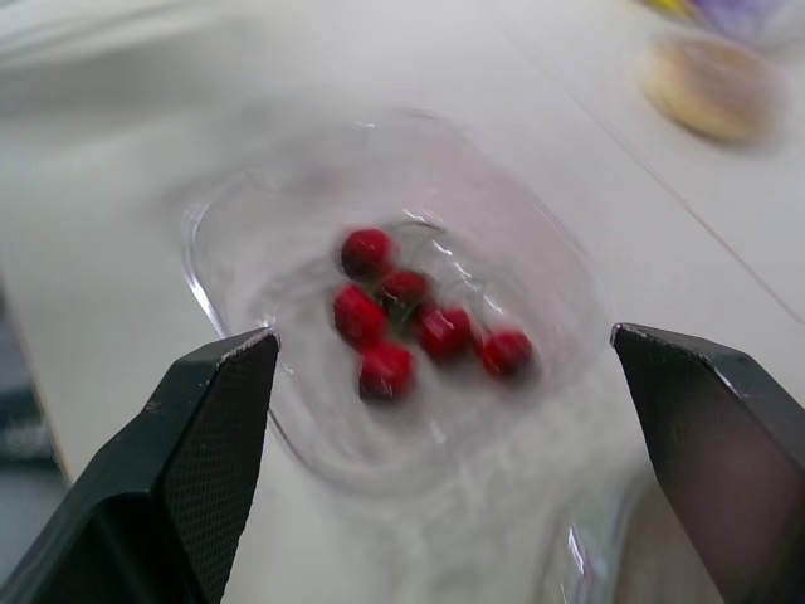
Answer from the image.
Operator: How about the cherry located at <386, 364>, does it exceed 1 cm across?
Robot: Yes.
